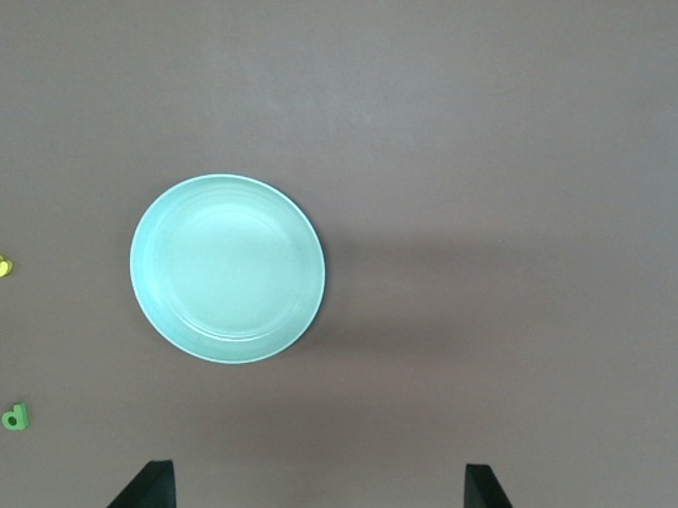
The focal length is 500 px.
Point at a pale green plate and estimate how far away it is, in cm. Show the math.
Pixel: (228, 269)
Endpoints: (130, 269), (325, 269)
Size in pixels = 325 - 130 = 195 px
Physical size ≈ 20.0 cm
Depth = focal length · physical size / size in pixels = 500 · 20.0 / 195 = 51.3 cm
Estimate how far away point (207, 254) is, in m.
0.522
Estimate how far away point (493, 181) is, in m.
0.512
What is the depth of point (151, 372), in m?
0.559
